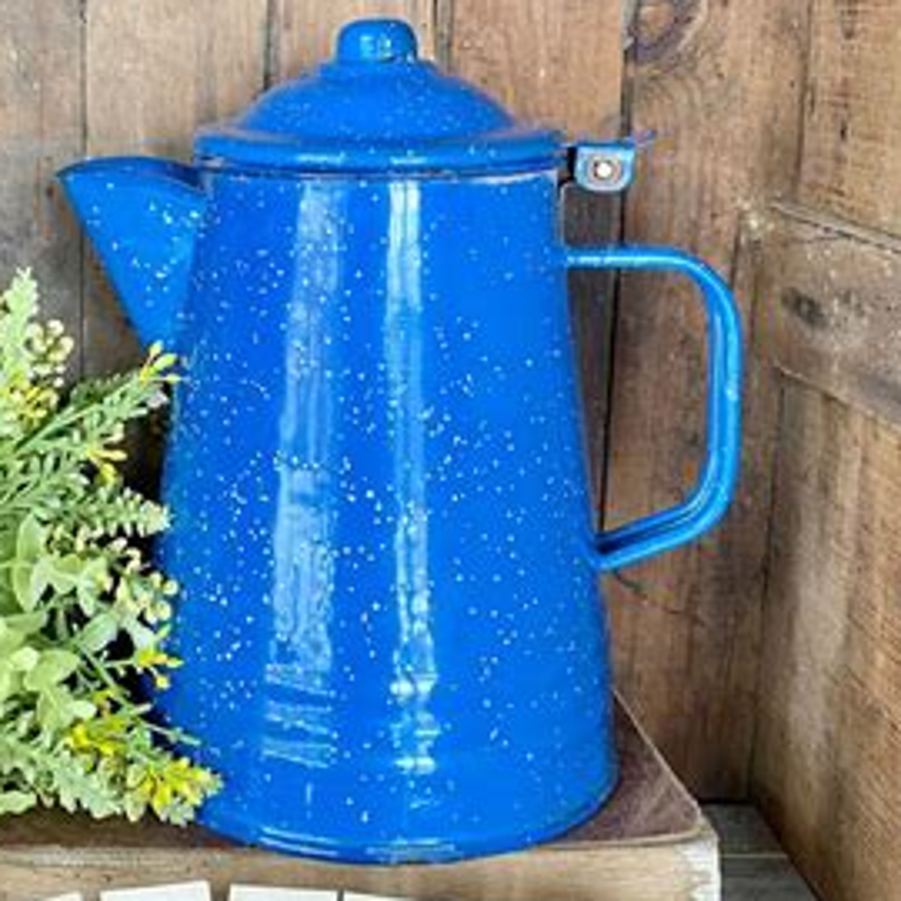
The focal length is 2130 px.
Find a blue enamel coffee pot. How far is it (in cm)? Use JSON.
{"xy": [385, 455], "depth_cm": 53.9}
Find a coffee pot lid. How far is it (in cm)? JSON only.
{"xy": [378, 118], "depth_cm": 54.7}
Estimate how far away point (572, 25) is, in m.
0.662
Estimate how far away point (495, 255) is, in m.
0.547
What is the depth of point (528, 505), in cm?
55.1
